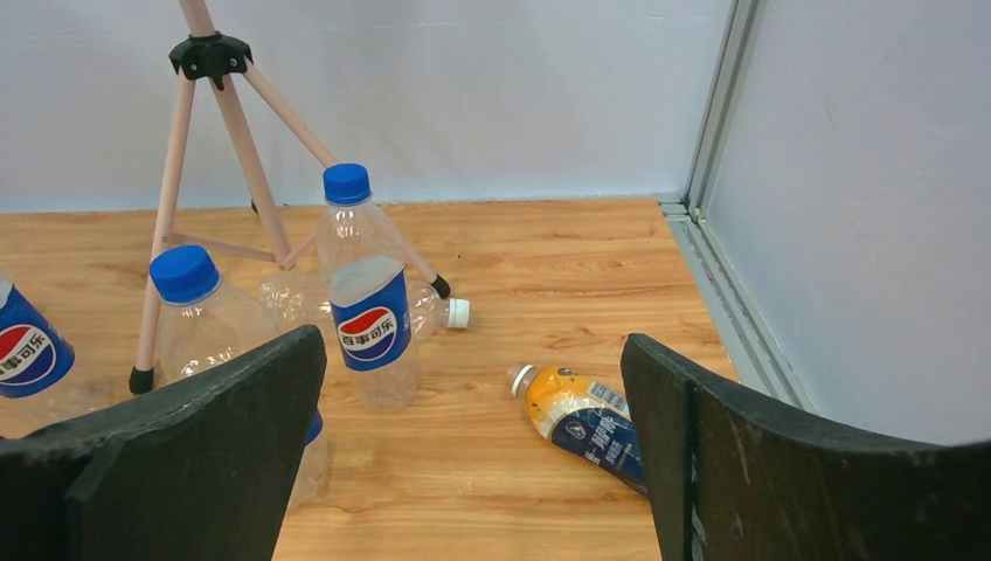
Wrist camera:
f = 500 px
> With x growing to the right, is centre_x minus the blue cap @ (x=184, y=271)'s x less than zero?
No
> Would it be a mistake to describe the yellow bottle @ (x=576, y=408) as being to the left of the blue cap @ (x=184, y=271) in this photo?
Yes
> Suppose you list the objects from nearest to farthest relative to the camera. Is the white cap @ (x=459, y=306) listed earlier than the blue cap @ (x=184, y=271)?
No
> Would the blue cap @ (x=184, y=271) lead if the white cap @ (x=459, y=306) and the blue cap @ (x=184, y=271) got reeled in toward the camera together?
Yes
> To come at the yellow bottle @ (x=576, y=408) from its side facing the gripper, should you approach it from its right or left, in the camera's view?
Left
